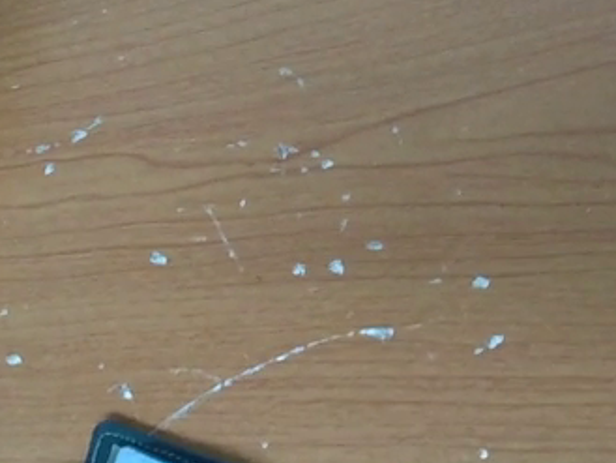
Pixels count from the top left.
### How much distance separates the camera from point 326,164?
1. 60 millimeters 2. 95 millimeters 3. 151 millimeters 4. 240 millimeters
4

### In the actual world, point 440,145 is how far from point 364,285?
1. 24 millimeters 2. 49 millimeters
2

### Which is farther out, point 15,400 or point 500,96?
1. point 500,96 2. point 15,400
2

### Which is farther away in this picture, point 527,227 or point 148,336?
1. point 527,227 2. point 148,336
2

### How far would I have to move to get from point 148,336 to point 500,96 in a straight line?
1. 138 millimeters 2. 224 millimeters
1

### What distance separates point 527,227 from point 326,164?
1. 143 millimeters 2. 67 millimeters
2

